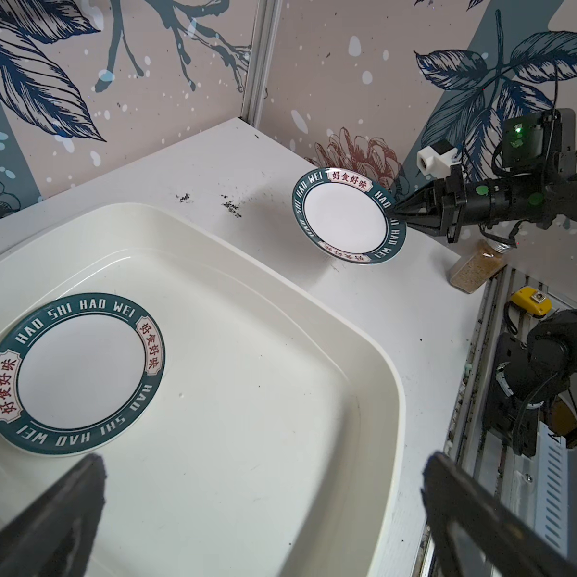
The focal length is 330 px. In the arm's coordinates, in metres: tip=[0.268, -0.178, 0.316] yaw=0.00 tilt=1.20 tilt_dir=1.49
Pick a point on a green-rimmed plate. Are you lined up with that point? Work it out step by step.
Green-rimmed plate: pixel (74, 375)
Going straight down, the gripper lands at: (202, 555)
Error right in the image ≈ -0.168 m
Error up in the image ≈ 0.156 m
Image right, in the arm's axes = (cos(yaw), sin(yaw)) = (cos(0.00), sin(0.00)) = (1.000, 0.000)
Image up, in the arm's axes = (-sin(yaw), cos(yaw)) = (0.000, 1.000)
Move = error right · image right + error up · image up = -0.168 · (1.000, 0.000) + 0.156 · (0.000, 1.000) = (-0.168, 0.156) m
Goal = tip + move = (0.268, -0.178) + (-0.168, 0.156) = (0.100, -0.022) m
Distance to move = √((-0.168)² + 0.156²) = 0.229 m
Lined up (within 0.02 m)? 0.229 ≥ 0.02, so no
